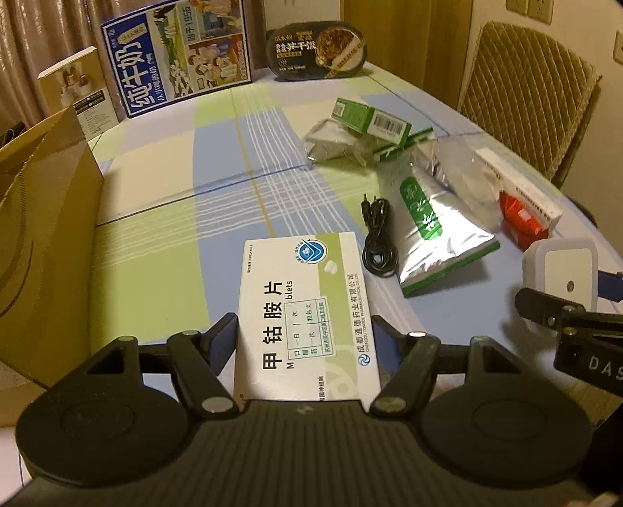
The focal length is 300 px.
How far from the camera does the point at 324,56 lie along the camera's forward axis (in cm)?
51.2

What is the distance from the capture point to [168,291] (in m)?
0.23

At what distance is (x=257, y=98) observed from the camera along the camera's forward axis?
19.09 inches

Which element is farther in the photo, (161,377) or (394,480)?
(161,377)

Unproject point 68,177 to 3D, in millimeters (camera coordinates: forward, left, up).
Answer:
(226, 257, 79)

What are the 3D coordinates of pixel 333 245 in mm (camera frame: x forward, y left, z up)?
(168, -13, 5)

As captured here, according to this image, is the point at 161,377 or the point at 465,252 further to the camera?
the point at 465,252

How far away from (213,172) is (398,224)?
0.23 m

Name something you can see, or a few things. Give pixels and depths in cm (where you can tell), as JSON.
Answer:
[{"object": "green box", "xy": [369, 119], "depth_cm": 27.7}, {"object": "brown paper bag", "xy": [37, 234]}, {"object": "red packet", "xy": [520, 222], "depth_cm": 22.6}, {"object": "silver tea pouch", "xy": [433, 218], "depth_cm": 22.0}, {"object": "coiled black cable", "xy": [377, 238]}, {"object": "checked tablecloth", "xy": [183, 167], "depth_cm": 35.0}]

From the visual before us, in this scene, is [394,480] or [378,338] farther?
[378,338]

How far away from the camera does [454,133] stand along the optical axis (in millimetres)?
394

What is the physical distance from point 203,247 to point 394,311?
175 millimetres

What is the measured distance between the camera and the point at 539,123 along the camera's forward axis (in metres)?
0.58

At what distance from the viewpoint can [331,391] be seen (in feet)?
0.40

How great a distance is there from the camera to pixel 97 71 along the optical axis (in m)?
0.38

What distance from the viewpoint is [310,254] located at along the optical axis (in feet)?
0.54

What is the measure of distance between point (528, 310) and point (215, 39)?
0.63 metres

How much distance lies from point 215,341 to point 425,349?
0.08 metres
